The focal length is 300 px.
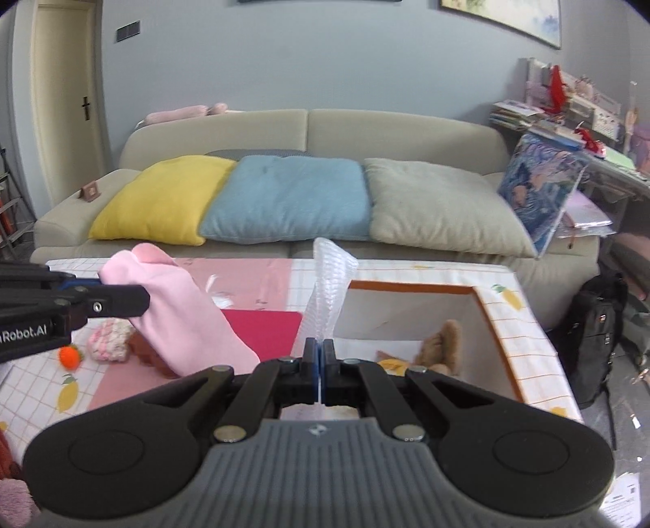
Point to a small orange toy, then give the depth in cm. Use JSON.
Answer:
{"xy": [69, 356], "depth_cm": 37.7}

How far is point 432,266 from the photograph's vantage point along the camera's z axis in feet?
2.114

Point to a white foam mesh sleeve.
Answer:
(329, 284)

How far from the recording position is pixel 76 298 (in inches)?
3.89

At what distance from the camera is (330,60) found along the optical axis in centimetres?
120.4

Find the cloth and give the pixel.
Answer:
(190, 312)

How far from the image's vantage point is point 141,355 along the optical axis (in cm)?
40.2

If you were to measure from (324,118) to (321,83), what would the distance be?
229mm

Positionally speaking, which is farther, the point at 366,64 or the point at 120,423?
the point at 366,64

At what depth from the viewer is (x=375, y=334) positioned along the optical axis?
1.534 ft

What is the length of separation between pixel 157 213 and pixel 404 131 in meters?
1.064

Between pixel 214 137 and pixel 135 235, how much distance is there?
0.760 meters

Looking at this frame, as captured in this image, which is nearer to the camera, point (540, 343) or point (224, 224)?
point (540, 343)

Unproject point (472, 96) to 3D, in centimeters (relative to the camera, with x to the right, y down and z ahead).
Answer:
(78.8, -92.4, 124.7)

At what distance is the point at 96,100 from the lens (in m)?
2.089

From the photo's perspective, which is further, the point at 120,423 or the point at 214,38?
the point at 214,38

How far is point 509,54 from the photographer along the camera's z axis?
107.1cm

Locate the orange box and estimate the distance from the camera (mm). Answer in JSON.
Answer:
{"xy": [472, 338], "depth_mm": 396}

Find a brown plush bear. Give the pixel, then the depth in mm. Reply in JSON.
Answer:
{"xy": [440, 345], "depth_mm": 336}

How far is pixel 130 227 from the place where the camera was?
2.345ft

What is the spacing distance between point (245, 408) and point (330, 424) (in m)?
0.021

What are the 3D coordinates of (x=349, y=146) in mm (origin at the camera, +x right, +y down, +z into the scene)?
(123, -551, 1240)

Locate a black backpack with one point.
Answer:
(597, 325)
